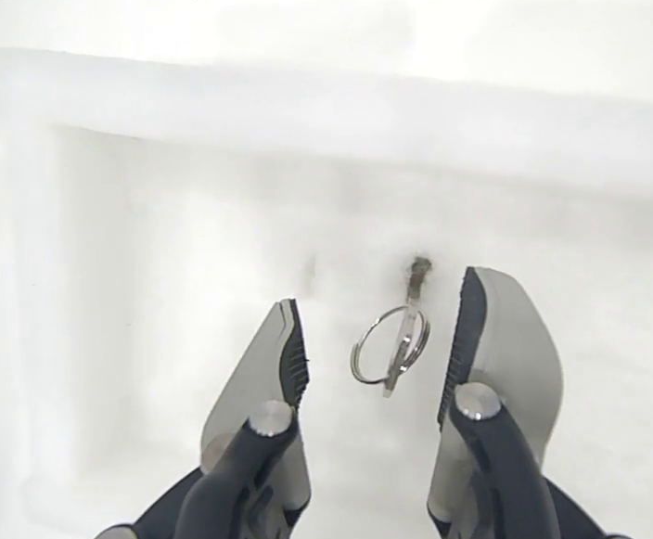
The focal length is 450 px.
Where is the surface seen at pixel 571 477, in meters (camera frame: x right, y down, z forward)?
(0.090, 0.077, 0.145)

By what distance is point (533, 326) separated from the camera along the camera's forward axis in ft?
0.306

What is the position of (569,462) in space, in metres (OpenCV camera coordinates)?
(0.088, 0.071, 0.144)

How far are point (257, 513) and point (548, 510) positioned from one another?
0.157 feet

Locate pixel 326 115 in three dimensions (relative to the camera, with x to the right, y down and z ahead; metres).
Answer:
(-0.001, -0.045, 0.137)

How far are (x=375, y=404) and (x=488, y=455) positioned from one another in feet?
0.277

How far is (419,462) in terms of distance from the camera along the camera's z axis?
0.515 feet

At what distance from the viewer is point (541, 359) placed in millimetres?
89

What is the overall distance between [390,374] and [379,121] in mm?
82

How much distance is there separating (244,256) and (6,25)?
0.140 m

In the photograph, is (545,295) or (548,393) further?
(545,295)

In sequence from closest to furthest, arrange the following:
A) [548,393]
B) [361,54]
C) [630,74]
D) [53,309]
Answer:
[548,393]
[630,74]
[361,54]
[53,309]

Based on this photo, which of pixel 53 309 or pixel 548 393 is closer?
pixel 548 393

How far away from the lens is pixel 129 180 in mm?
169

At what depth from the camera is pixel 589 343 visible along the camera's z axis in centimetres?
12.7

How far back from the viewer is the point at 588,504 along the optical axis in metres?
0.145

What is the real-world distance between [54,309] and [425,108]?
176mm

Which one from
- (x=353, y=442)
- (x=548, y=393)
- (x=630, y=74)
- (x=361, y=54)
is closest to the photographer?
(x=548, y=393)

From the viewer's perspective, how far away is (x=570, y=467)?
0.144 m

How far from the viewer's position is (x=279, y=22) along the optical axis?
0.149 meters

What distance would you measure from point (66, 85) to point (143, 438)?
14.4cm

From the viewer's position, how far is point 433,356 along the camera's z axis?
0.143m

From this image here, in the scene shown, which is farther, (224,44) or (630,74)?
(224,44)
